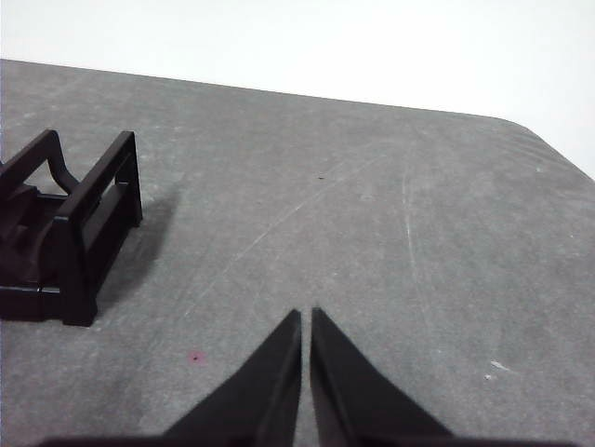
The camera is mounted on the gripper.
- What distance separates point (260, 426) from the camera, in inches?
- It's 2.7in away.
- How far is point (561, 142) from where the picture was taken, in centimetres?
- Roughly 75.6cm from the viewpoint.
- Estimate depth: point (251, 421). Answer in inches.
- It's about 2.7in away.
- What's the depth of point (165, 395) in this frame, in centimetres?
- I'd estimate 22.8cm.
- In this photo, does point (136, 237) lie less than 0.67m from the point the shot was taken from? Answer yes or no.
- yes
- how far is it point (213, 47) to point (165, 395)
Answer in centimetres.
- My estimate is 58.0cm.
